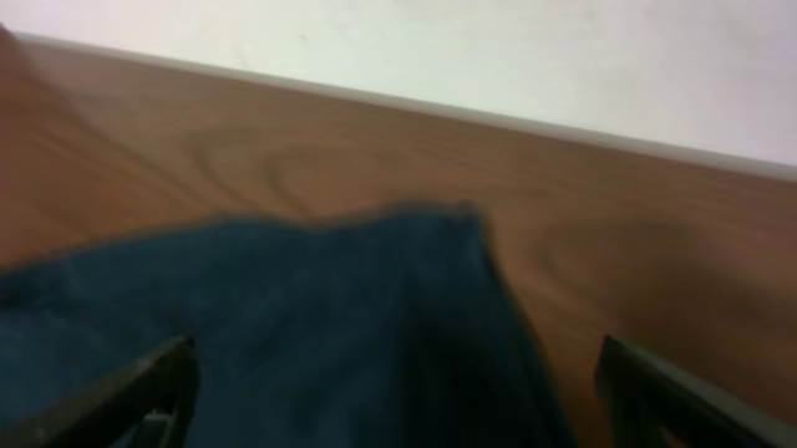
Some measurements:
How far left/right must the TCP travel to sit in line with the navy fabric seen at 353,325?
Best guess: 2.3 centimeters to the left.

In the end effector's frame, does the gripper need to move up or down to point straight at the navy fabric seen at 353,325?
Move the gripper down.

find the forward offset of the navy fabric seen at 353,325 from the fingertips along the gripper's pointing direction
Around 9.9 centimeters to go.

